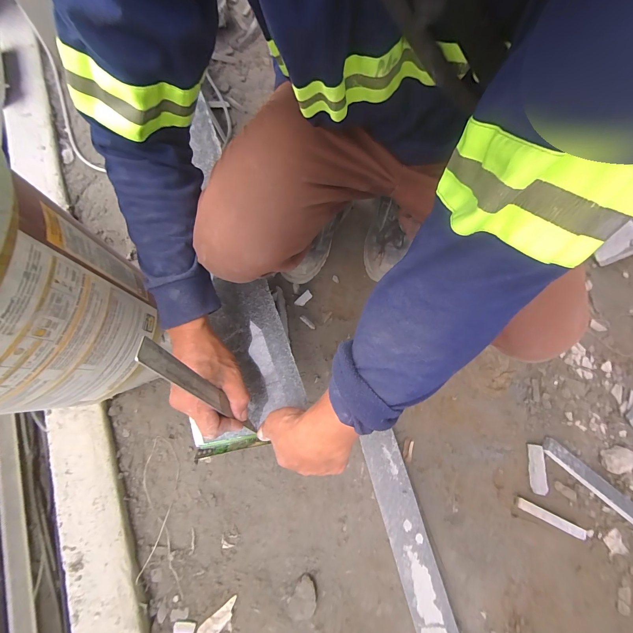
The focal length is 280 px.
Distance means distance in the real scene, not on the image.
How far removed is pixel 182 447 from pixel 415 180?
2.169ft

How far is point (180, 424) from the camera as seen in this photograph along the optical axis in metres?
0.612

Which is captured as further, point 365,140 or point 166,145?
point 365,140

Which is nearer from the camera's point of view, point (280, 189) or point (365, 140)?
point (280, 189)

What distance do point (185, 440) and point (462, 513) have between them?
0.590 meters

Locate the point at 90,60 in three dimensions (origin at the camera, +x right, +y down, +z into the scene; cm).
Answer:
(-19.5, -22.1, 24.6)

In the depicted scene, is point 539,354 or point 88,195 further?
point 88,195

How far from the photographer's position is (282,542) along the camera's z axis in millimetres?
566

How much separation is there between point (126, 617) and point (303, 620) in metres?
0.318

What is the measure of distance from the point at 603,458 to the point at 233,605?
80.7cm

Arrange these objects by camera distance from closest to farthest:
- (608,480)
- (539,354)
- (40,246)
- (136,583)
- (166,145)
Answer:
(40,246)
(166,145)
(539,354)
(136,583)
(608,480)

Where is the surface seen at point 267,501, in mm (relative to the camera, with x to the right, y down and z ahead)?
(-101, 378, 581)

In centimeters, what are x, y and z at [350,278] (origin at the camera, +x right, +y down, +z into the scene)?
(8.4, -9.5, 71.0)

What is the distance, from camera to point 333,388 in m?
0.254

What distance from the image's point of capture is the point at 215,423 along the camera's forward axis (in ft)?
1.076

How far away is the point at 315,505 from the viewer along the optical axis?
58.0 cm

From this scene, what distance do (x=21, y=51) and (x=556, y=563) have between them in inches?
76.36

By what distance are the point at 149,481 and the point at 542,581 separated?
79.8cm

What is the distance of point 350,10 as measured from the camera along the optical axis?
8.09 inches

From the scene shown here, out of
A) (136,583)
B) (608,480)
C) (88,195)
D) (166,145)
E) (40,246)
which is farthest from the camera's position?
(88,195)

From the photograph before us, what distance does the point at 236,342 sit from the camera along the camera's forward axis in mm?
451

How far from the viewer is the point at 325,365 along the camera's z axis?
650 millimetres

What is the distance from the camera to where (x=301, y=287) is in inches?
27.30
